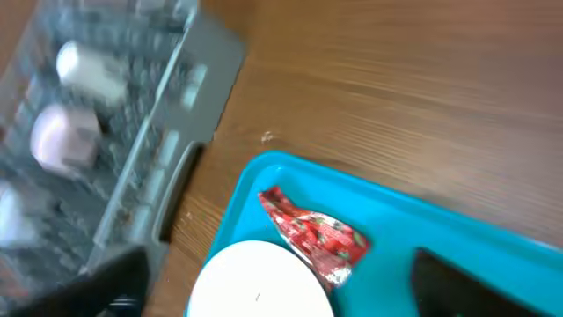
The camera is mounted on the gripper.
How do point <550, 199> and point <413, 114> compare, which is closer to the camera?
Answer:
point <550, 199>
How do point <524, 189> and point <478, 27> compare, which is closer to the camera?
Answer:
point <524, 189>
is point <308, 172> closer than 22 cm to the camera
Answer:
nope
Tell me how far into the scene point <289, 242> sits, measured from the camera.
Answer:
31.0 cm
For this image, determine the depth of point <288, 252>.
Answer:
30.7 cm
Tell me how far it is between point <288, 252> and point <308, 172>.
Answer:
9.3 cm
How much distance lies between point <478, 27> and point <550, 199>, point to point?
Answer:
18.0 cm
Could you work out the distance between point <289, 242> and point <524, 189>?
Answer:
22.2 cm
